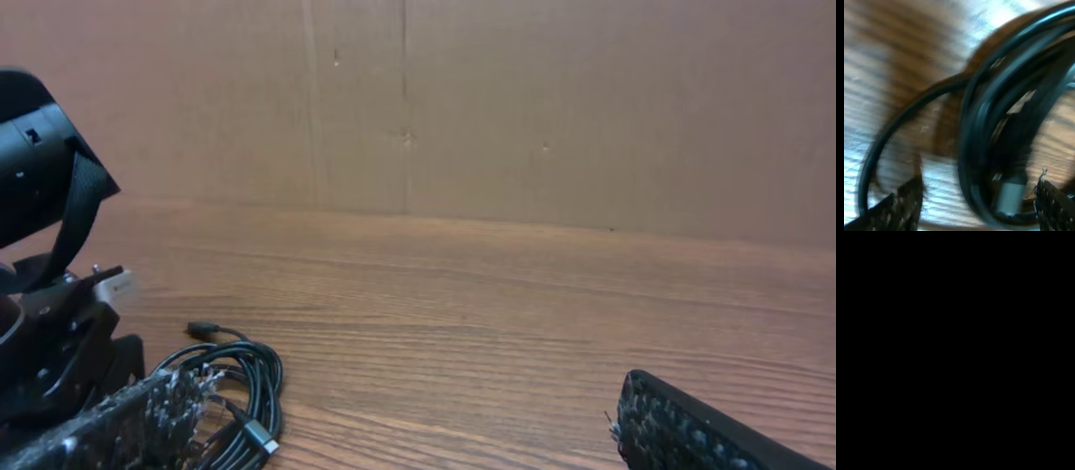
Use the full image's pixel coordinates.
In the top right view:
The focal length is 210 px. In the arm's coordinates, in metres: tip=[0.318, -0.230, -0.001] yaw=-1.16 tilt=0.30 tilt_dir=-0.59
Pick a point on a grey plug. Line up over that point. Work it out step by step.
Grey plug: at (1008, 192)
Spot straight below the gripper: (979, 189)
Error right in the image ≈ 0.012 m
Error up in the image ≈ 0.002 m
Image right, in the arm's axes = (cos(yaw), sin(yaw)) = (cos(-1.16), sin(-1.16)) = (0.399, -0.917)
Image up, in the arm's axes = (-sin(yaw), cos(yaw)) = (0.917, 0.399)
Move = error right × image right + error up × image up = 0.012 × (0.399, -0.917) + 0.002 × (0.917, 0.399) = (0.007, -0.010) m
Goal = tip + move = (0.318, -0.230) + (0.007, -0.010) = (0.325, -0.240) m
Length of the move = √(0.007² + (-0.010)²) = 0.012 m
Already lined up (within 0.02 m)? 0.012 < 0.02, so yes
